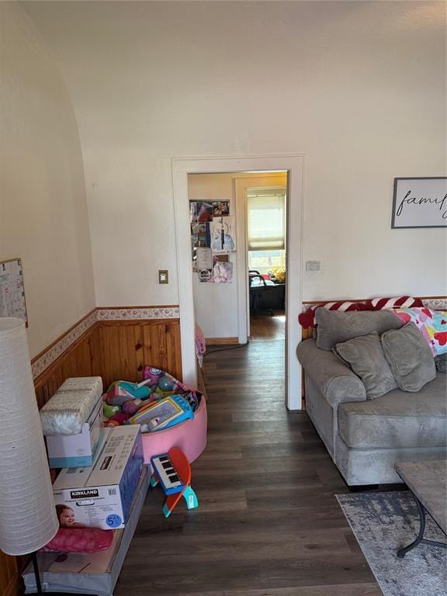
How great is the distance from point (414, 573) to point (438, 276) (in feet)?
7.08

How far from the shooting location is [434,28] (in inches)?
82.0

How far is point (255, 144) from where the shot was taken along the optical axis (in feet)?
8.76

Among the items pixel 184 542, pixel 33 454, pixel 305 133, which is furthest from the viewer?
pixel 305 133

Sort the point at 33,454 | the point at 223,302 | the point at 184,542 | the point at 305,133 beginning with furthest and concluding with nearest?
the point at 223,302 > the point at 305,133 > the point at 184,542 > the point at 33,454

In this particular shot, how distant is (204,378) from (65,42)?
2.96 m

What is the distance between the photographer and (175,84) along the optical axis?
2445mm

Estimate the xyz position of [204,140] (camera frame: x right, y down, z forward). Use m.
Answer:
(-0.14, -1.17, 2.65)

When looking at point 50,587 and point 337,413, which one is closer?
point 50,587

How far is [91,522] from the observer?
1636 millimetres

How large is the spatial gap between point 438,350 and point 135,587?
226cm

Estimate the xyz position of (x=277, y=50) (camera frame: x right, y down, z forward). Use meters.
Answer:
(0.33, -1.52, 2.20)

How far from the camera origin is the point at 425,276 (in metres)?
2.94

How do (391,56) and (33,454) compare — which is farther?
(391,56)

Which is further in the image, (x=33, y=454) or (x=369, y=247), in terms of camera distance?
(x=369, y=247)

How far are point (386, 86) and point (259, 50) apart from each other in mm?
988

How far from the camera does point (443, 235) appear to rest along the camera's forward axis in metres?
2.87

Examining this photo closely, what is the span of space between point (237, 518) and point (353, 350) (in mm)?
1178

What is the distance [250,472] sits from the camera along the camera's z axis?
7.48 ft

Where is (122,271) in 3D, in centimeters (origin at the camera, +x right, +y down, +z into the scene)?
(-81, -21, 284)

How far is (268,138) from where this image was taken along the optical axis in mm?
2662

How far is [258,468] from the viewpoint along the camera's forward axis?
2322 mm

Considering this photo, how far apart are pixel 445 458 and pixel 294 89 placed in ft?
8.37
